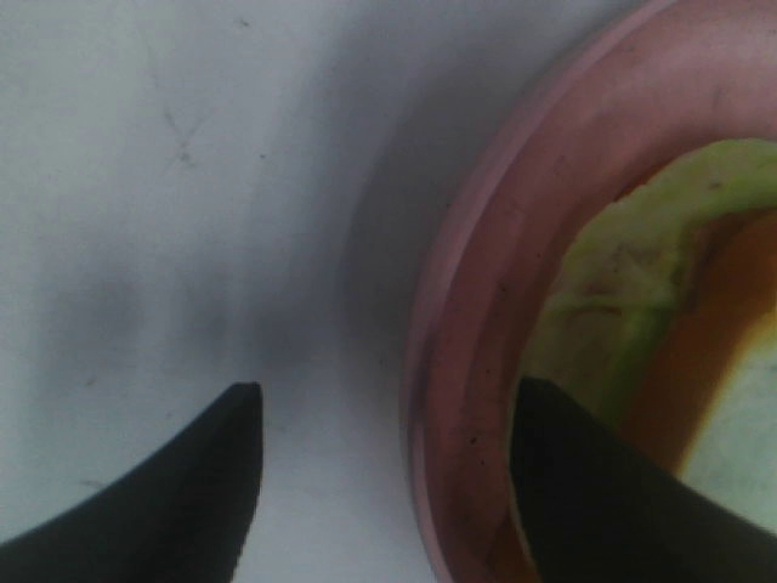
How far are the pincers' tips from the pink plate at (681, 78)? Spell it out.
four inches
